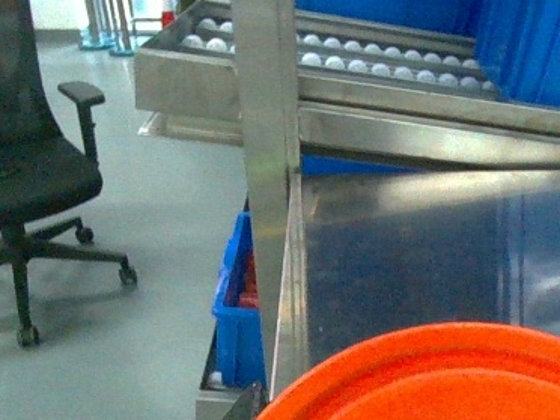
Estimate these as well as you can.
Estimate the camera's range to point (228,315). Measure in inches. The depth is 38.1 in.
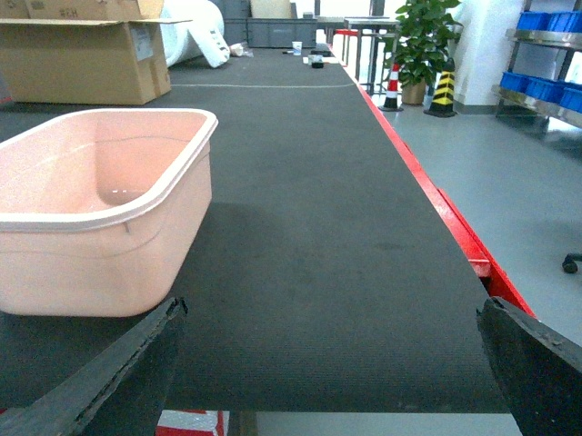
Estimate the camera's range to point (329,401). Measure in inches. The depth is 13.2 in.
